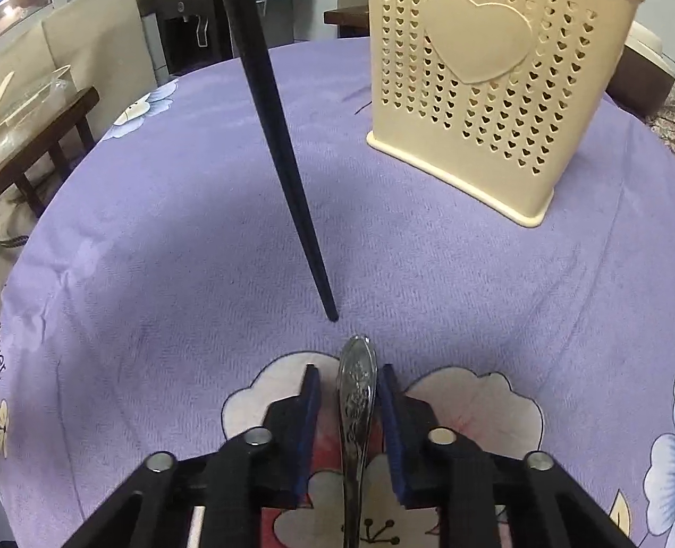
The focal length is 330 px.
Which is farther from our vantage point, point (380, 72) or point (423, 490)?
point (380, 72)

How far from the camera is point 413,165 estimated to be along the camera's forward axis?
0.20 meters

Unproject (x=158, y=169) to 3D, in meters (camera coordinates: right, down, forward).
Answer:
(-0.139, -0.083, 0.218)

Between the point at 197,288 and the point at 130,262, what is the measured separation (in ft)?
0.18

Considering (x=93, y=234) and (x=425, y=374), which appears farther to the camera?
(x=93, y=234)

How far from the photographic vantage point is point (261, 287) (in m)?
0.15

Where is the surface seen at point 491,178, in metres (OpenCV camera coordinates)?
(0.090, -0.058, 0.172)

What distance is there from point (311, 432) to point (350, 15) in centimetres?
87.3

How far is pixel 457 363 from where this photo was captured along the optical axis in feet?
0.42

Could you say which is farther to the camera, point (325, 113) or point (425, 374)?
point (325, 113)

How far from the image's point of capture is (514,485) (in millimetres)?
60

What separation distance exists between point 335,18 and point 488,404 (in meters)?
0.89

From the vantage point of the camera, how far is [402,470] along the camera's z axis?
0.07m

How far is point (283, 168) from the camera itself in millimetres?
88

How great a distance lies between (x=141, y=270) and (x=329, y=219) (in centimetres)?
11.1

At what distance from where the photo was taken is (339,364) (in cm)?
13.1

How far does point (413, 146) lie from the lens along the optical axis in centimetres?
19.9

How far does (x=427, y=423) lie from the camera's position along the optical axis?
8.6 cm

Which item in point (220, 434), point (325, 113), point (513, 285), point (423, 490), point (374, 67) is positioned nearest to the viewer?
point (423, 490)

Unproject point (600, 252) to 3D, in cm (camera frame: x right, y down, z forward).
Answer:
(17.0, -1.7, 16.2)

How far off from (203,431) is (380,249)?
12.0 centimetres

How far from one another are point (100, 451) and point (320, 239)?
0.16m

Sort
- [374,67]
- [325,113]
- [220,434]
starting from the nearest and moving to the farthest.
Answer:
[220,434], [374,67], [325,113]
